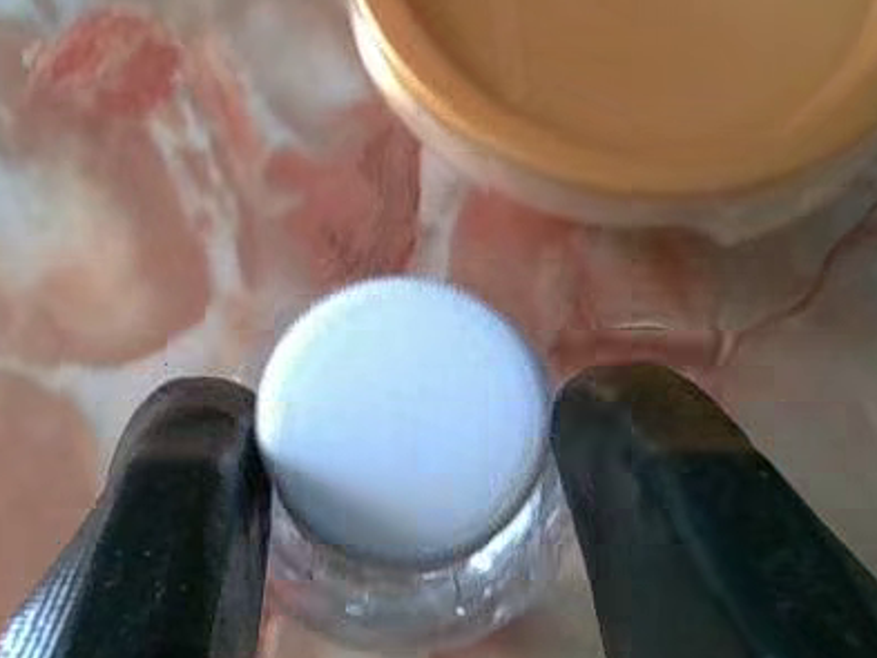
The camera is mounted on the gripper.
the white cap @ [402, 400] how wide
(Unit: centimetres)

about 3.0 centimetres

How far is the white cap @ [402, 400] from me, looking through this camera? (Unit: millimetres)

about 94 millimetres

